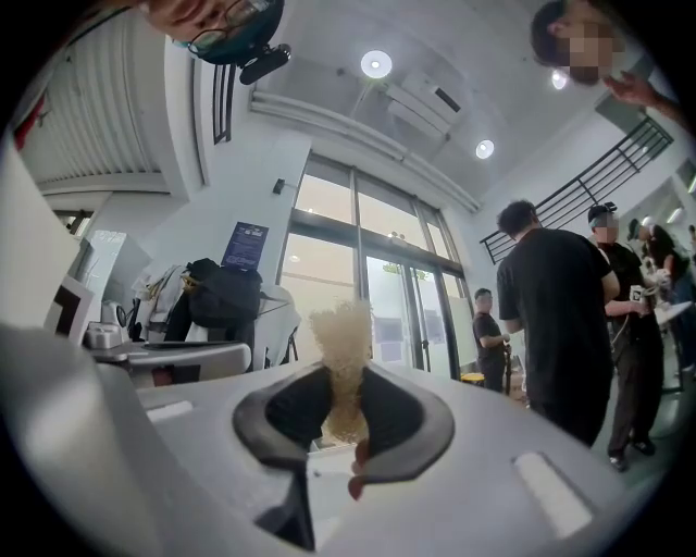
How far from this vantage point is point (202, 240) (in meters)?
1.077

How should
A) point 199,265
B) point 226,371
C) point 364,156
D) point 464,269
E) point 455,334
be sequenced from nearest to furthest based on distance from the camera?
point 226,371 → point 199,265 → point 455,334 → point 364,156 → point 464,269

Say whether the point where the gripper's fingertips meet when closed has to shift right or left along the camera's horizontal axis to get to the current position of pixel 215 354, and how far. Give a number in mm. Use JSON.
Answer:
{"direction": "left", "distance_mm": 103}

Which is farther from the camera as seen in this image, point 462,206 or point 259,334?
point 462,206

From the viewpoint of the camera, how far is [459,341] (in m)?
2.409

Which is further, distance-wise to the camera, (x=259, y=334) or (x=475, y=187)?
(x=475, y=187)

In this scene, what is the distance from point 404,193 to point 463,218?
202.2 cm

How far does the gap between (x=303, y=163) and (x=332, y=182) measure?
0.755m

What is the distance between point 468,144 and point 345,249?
15.143 feet

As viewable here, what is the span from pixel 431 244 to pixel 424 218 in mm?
771

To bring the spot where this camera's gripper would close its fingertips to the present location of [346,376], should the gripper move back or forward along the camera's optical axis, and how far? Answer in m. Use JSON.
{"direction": "back", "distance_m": 0.022}

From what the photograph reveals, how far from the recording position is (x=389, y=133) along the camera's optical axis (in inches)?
117.28

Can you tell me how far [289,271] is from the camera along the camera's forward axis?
1.695 m

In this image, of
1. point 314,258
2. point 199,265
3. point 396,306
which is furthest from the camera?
point 396,306

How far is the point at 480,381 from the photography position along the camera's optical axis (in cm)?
183.1

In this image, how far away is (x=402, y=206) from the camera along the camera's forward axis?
3.334m

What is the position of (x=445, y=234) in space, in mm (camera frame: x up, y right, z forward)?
(1088, 2395, 3676)

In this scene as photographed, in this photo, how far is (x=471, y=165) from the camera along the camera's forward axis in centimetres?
352.0

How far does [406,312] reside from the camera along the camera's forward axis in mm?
2121

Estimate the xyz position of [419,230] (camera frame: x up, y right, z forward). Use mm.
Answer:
(1004, 1463, 3205)

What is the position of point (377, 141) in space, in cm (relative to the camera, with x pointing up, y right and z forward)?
(271.7, 56.8, 268.8)

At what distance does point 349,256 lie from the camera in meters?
2.131

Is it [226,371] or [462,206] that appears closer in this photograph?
[226,371]

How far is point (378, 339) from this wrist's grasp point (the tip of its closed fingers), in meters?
1.847

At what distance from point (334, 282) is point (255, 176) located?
154.2 cm

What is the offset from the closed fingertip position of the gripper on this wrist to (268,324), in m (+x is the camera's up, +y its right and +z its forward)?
(-0.218, -0.463, 0.762)

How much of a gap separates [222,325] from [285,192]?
1.542 meters
